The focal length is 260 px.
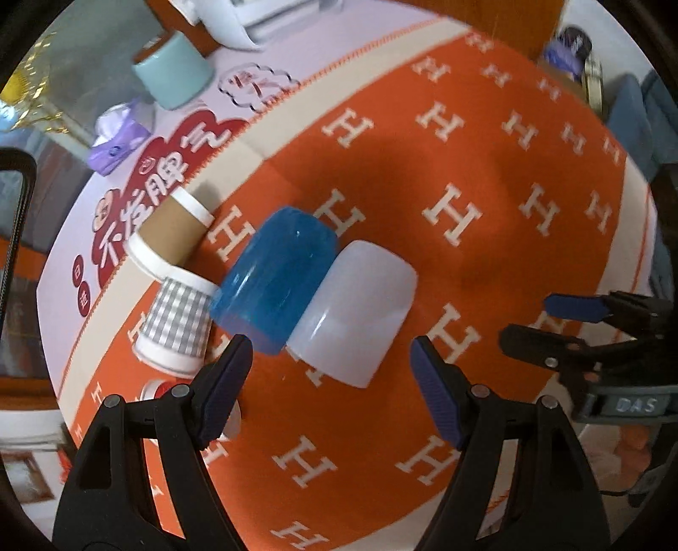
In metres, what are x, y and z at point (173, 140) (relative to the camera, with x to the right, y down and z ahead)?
(-0.253, -0.201, 0.321)

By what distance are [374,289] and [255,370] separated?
139mm

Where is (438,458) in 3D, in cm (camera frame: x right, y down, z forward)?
(9.7, 17.7, 17.7)

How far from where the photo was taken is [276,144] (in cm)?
27.6

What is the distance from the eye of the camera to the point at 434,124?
0.828 ft

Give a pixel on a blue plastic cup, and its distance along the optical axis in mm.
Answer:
(276, 280), 176 mm

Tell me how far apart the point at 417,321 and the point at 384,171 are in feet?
0.487

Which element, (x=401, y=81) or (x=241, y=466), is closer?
(x=241, y=466)

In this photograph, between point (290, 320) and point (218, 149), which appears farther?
point (218, 149)

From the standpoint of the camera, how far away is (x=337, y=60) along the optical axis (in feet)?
1.005

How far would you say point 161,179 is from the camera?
0.993 ft

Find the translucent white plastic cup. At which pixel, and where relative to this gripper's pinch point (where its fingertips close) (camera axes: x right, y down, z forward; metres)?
(356, 314), offset (0.015, -0.004, 0.035)

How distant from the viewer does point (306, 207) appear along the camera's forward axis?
25.0cm

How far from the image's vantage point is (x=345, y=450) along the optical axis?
0.192m

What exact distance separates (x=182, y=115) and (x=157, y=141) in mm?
61

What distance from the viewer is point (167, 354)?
0.564 ft

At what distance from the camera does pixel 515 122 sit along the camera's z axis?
0.239m

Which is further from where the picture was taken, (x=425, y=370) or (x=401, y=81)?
(x=401, y=81)

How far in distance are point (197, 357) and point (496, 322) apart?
267mm
